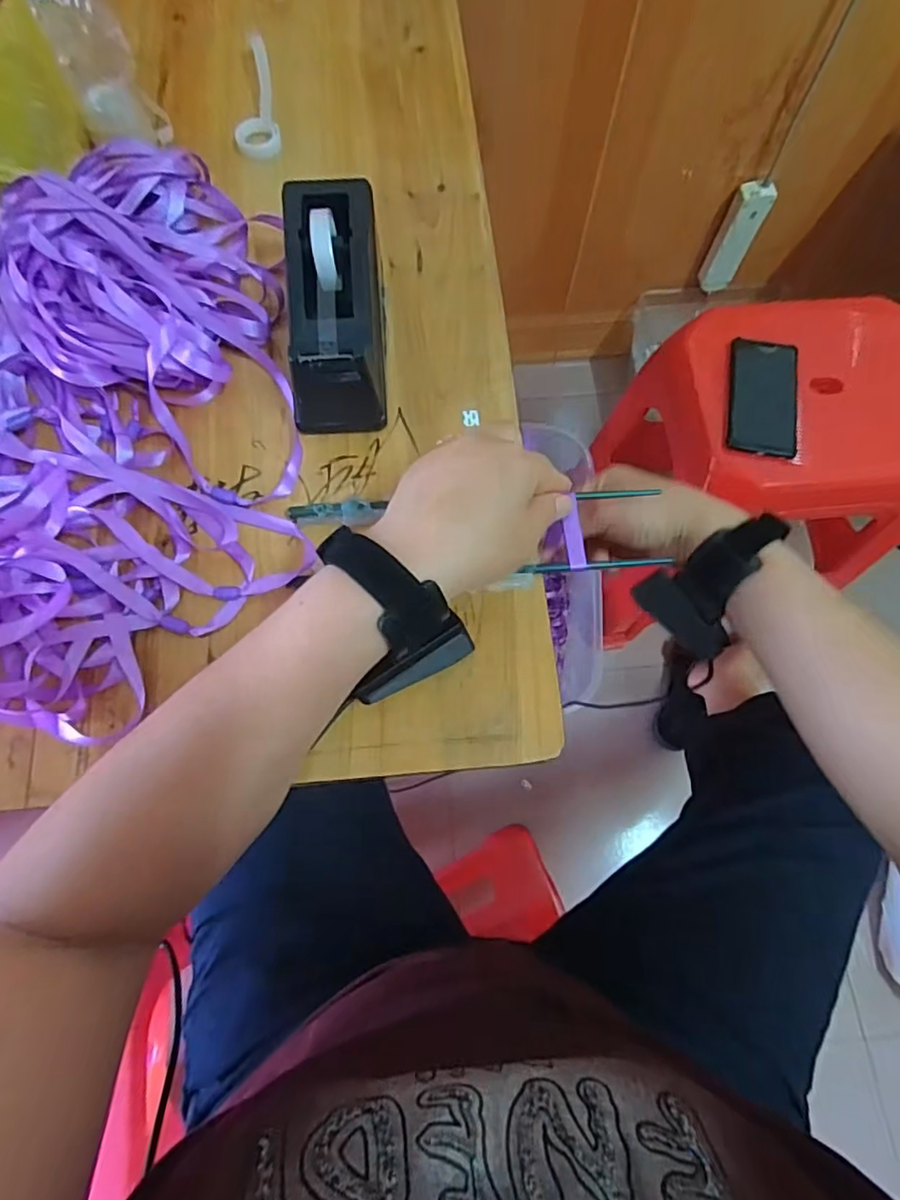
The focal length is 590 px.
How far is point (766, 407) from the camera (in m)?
0.679
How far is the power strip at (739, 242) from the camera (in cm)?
101.5
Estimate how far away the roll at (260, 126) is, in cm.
48.1
